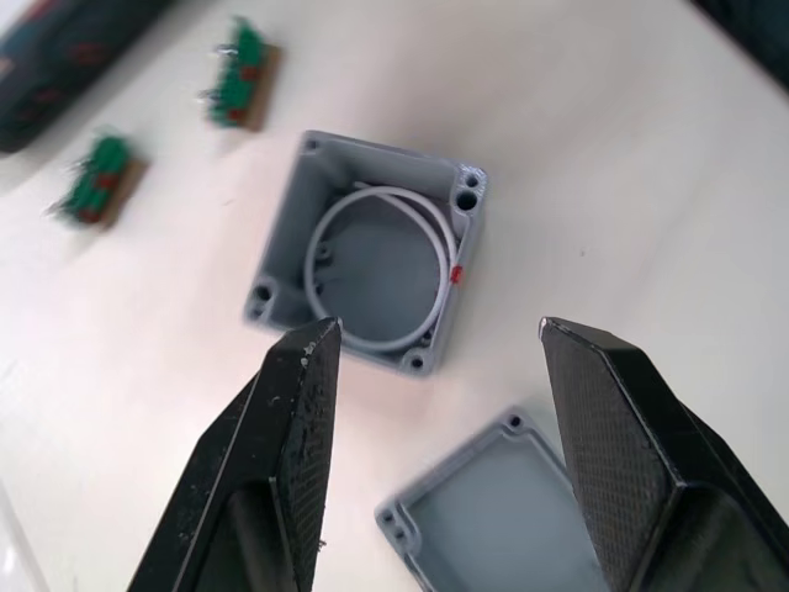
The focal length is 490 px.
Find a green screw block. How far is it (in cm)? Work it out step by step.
Location: (242, 67)
Edges: (223, 125), (254, 29)
Size in pixels = sqrt((254 - 223)^2 + (125 - 29)^2) = 101 px
Physical size ≈ 5.3 cm
Distance from the camera = focal length * physical size / size in pixels = 490 * 5.3 / 101 = 25.7 cm
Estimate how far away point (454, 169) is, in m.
0.170
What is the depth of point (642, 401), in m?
0.066
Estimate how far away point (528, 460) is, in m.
0.187
